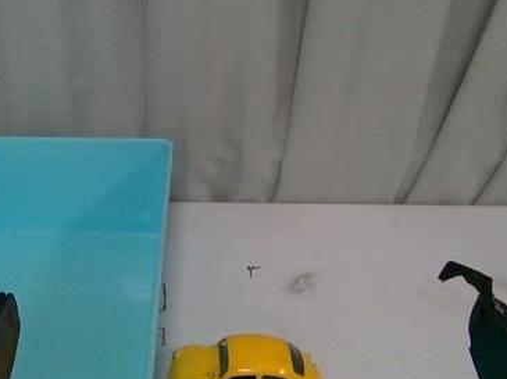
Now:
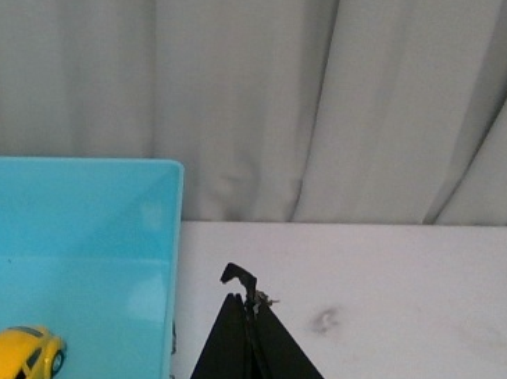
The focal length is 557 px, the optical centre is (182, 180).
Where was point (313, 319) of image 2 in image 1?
[291, 282]
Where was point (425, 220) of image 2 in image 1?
[396, 199]
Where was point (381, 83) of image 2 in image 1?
[349, 70]
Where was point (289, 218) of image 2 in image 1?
[271, 198]
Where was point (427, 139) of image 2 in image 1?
[392, 122]
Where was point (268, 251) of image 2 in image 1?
[251, 227]
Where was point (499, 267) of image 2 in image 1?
[461, 239]
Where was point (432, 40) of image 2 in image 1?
[392, 30]
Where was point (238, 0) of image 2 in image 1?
out of view
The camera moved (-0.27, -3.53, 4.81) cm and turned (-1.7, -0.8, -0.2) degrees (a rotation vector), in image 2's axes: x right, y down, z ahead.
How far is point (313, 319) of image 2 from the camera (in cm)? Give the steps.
Same point in image 1: (291, 282)
Lens distortion: small
Without the rotation = (291, 282) rotated by (1.7, 0.8, 0.2) degrees = (298, 266)
Parallax in y = 266 - 319 = -53 px
Pixels from centre = 266 - 180 = 86 px
Depth = (focal length * move down - pixels from centre * move ahead) / parallax = (557 * (-3.53) - 86 * 4.81) / (-53) = (-1966.21 - 413.66) / (-53) = -2379.87 / (-53) = 44.9 cm
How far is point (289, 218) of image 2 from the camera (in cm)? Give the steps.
Same point in image 1: (271, 198)
Lens distortion: small
Without the rotation = (271, 198) rotated by (1.7, 0.8, 0.2) degrees = (279, 182)
Parallax in y = 182 - 218 = -36 px
Pixels from centre = 182 - 180 = 2 px
Depth = (focal length * move down - pixels from centre * move ahead) / parallax = (557 * (-3.53) - 2 * 4.81) / (-36) = (-1966.21 - 9.62) / (-36) = -1975.83 / (-36) = 54.9 cm
